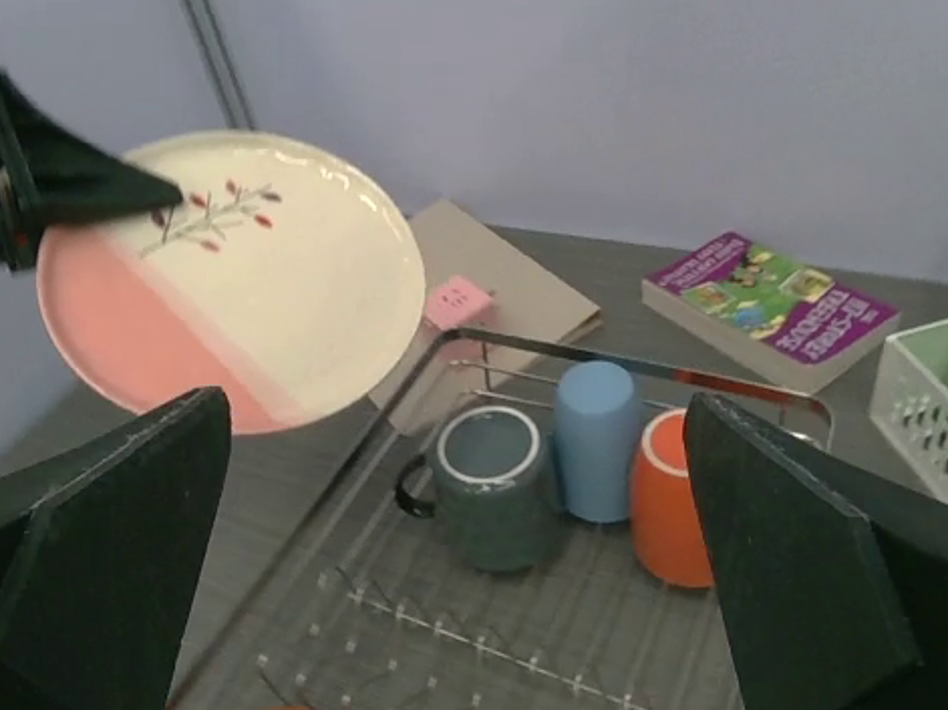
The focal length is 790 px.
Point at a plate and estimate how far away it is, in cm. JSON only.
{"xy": [274, 290], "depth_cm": 43.6}
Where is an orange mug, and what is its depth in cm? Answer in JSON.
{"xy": [669, 542], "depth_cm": 51.0}
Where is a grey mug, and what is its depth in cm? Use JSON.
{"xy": [498, 509], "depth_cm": 52.1}
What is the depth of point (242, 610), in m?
0.590
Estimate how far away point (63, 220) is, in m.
0.412
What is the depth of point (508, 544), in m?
0.544
